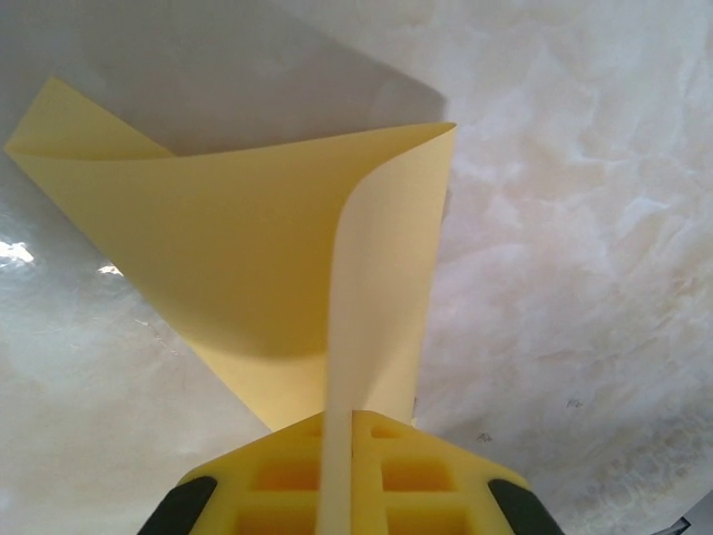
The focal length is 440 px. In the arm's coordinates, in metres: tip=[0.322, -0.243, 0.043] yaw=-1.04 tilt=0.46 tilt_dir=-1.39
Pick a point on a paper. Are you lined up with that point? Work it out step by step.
Paper: at (245, 245)
Spot straight below the gripper: (318, 367)
Gap right in the image ≈ -0.012 m
Gap up in the image ≈ 0.035 m
Image right, in the arm's axes = (cos(yaw), sin(yaw)) = (cos(-1.04), sin(-1.04)) = (0.506, -0.862)
Image up, in the arm's axes = (-sin(yaw), cos(yaw)) = (0.862, 0.506)
Move = gap right × image right + gap up × image up = -0.012 × (0.506, -0.862) + 0.035 × (0.862, 0.506) = (0.024, 0.028) m
Goal = tip + move = (0.322, -0.243) + (0.024, 0.028) = (0.346, -0.215) m
Length of the move = √(0.024² + 0.028²) = 0.037 m
Lined up (within 0.02 m)? 0.037 ≥ 0.02, so no
